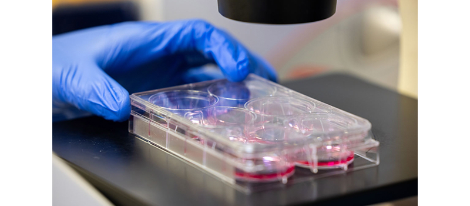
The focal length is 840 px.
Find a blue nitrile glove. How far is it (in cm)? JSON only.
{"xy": [142, 62], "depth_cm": 52.8}
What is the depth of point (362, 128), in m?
0.408
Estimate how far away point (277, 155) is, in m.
0.389
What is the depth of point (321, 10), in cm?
40.6
